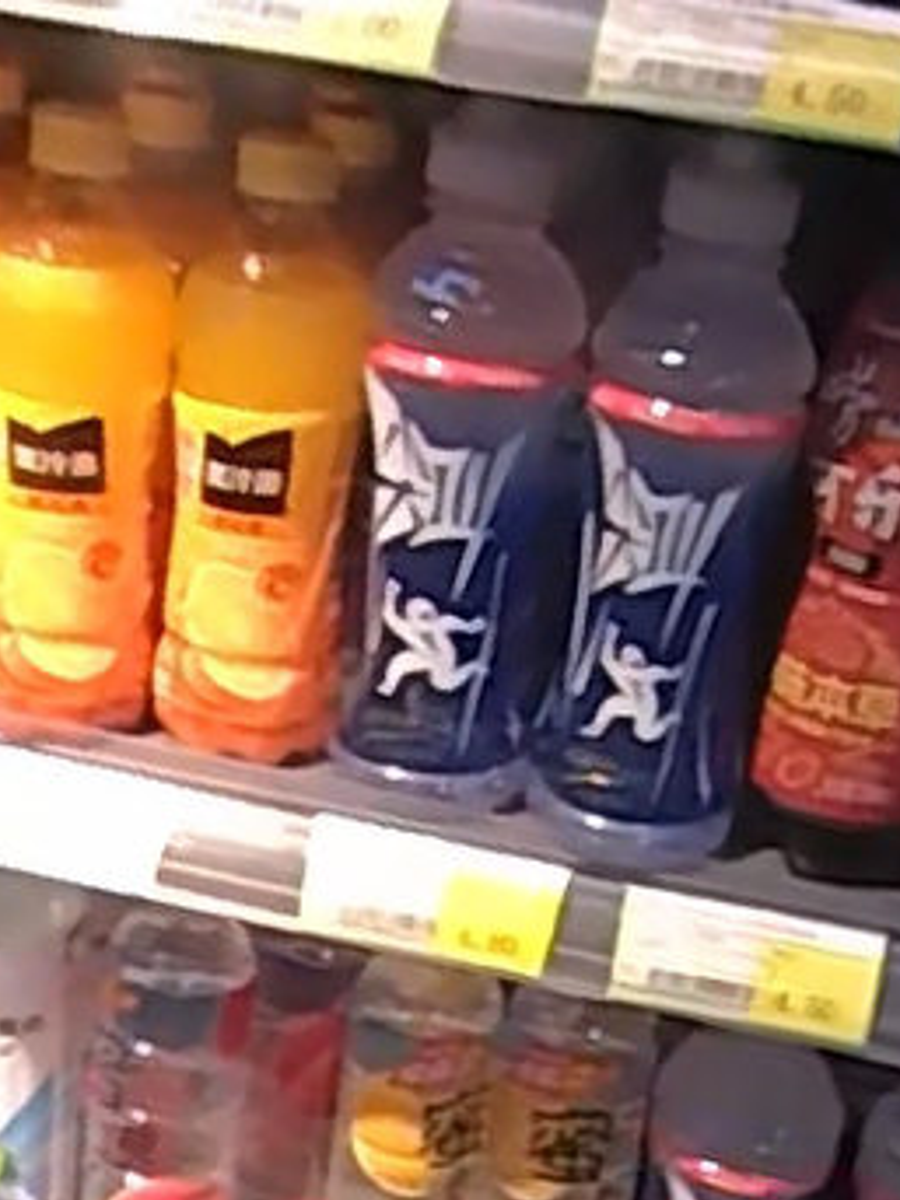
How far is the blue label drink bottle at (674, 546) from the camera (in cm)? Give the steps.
Opposite edges: (742, 139), (615, 859)
True size: about 23.7 cm
Size in the image = sqrt((742 - 615)^2 + (859 - 139)^2) = 731 px
Focal length: about 2000 px
Distance from the camera = focal length * true size / size in the image = 2000 * 23.7 / 731 = 64.8 cm
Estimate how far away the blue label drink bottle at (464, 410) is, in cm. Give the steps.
Opposite edges: (495, 104), (442, 795)
True size: about 22.9 cm
Size in the image = sqrt((495 - 442)^2 + (795 - 104)^2) = 693 px
Distance from the camera = focal length * true size / size in the image = 2000 * 22.9 / 693 = 66.1 cm
